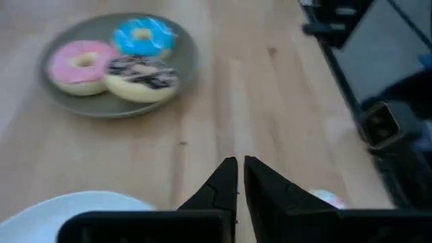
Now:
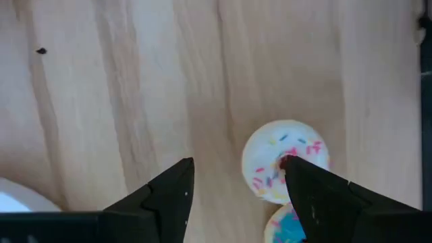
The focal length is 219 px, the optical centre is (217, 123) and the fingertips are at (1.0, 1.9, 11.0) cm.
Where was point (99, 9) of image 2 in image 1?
[216, 131]
